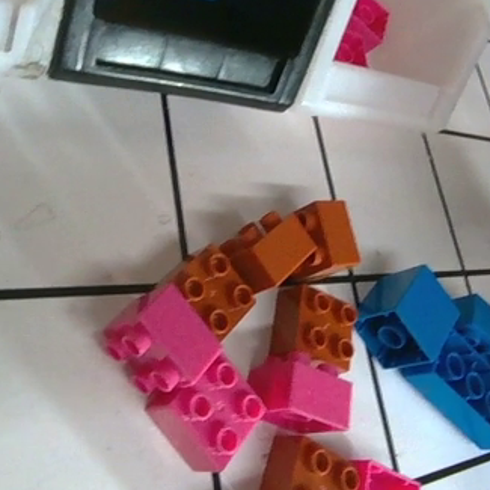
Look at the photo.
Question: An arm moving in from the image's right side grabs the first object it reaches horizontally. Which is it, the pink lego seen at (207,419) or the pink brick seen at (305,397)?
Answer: The pink brick.

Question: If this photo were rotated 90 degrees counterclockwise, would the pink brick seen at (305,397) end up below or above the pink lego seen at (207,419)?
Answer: Above.

